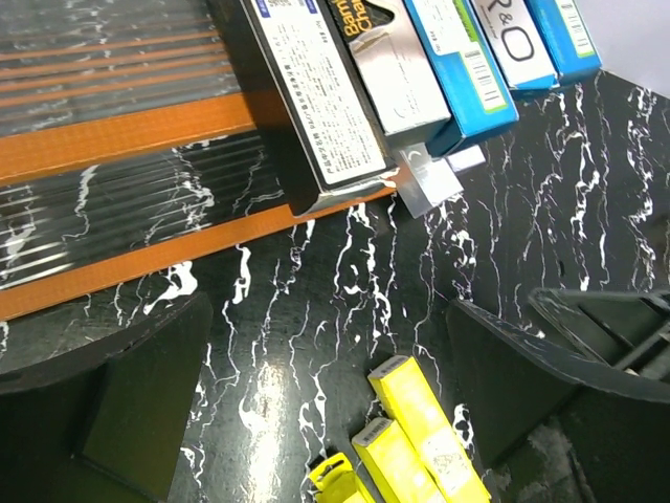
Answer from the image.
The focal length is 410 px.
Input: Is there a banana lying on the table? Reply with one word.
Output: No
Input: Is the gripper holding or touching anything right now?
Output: No, its dark jaws are open with nothing held between them.
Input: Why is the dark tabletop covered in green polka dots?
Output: The dark surface actually has white, vein-like streaks rather than green polka dots.
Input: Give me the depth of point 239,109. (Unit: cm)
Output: 23.4 cm.
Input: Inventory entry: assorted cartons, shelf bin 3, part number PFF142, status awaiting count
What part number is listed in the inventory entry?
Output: PFF142
